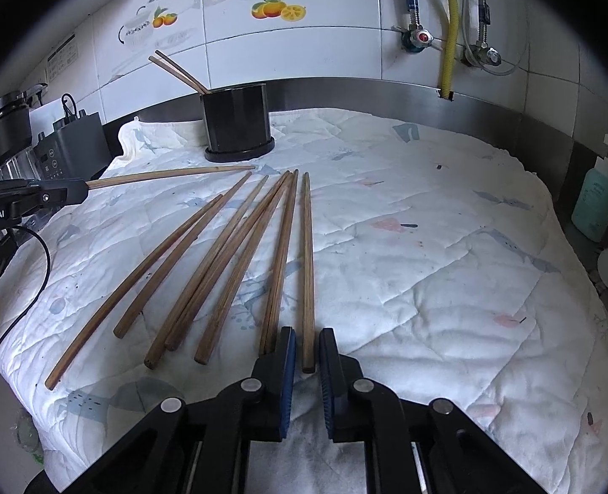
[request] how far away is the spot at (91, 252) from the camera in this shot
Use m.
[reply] 0.200 m
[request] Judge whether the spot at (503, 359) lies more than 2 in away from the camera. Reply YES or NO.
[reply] YES
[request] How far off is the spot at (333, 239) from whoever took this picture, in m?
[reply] 0.188 m
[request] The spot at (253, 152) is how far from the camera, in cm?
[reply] 35.7 cm
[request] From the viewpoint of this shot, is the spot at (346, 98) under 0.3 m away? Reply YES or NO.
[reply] NO
